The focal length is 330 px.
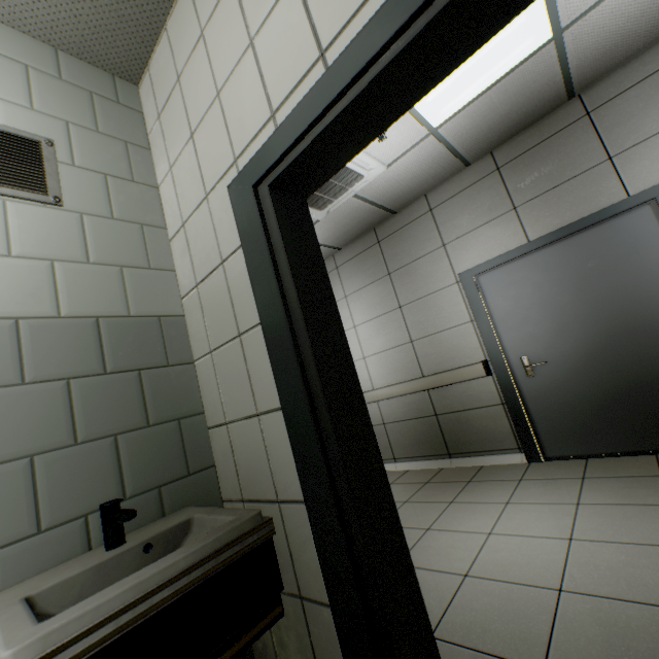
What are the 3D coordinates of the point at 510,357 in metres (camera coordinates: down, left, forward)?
(0.31, -1.96, 3.57)

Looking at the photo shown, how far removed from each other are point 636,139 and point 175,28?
3650 mm

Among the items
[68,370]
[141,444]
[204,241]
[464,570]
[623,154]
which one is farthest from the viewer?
[623,154]

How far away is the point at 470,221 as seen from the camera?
3803 millimetres

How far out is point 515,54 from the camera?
8.05 feet

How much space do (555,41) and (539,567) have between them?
360cm

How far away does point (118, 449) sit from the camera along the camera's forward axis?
1309 millimetres

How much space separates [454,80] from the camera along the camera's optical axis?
2.54m

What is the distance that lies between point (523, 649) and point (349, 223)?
4.04 m

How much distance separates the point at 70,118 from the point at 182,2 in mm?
771

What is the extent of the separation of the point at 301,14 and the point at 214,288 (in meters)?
1.03

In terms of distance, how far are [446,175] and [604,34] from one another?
158 cm

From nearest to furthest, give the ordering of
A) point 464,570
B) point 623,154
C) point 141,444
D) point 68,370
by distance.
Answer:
1. point 68,370
2. point 141,444
3. point 464,570
4. point 623,154

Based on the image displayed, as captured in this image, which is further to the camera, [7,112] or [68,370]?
[7,112]

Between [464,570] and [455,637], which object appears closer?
[455,637]

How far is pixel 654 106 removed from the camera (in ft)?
9.14

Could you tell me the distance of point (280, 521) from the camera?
4.12 feet

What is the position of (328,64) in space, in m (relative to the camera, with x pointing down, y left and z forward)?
(-0.81, 0.00, 1.00)

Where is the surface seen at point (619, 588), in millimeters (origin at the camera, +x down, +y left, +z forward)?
(1257, -1407, 1600)

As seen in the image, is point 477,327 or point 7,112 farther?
point 477,327

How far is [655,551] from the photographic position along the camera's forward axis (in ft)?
5.81

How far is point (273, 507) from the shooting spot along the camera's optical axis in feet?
4.20

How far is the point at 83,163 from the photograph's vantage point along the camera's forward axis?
62.0 inches
